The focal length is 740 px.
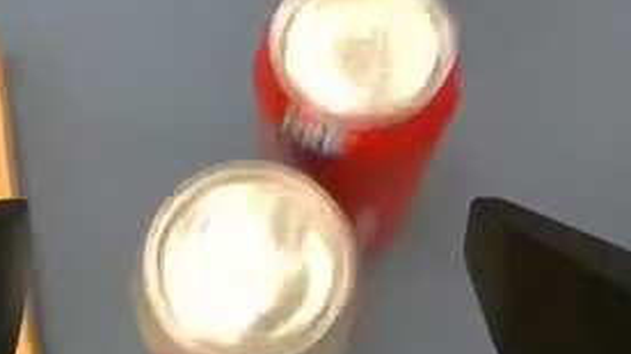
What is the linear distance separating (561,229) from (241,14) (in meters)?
0.321

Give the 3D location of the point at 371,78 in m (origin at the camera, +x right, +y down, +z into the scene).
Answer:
(0.016, -0.031, 0.235)

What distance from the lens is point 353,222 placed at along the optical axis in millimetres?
283

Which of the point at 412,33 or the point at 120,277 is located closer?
the point at 412,33

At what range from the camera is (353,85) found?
232 millimetres

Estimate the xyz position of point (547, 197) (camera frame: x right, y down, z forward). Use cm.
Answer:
(10.5, 0.8, 36.9)

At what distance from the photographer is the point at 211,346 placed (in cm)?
20.9

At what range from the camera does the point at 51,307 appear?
1.062ft

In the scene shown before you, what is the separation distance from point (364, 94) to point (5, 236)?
15.6 cm

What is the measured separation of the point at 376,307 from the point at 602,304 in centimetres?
25.7

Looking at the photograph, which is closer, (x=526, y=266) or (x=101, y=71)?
(x=526, y=266)

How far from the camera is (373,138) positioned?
0.233 meters

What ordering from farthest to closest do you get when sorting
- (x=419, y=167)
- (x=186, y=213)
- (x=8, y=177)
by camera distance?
(x=8, y=177) > (x=419, y=167) > (x=186, y=213)

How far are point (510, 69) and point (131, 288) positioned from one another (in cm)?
22.0

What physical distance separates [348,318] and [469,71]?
8.07 inches

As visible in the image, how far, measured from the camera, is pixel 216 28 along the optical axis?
393 millimetres

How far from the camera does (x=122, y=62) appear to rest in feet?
1.248

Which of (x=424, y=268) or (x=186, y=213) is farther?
(x=424, y=268)

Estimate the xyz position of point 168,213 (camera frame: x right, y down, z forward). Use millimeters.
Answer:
(-44, 11, 218)

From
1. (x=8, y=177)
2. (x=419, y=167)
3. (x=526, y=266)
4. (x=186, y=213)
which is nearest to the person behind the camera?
(x=526, y=266)

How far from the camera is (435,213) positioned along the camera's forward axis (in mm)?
360

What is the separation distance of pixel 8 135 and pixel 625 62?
31.3cm

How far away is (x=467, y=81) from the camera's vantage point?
1.288 ft
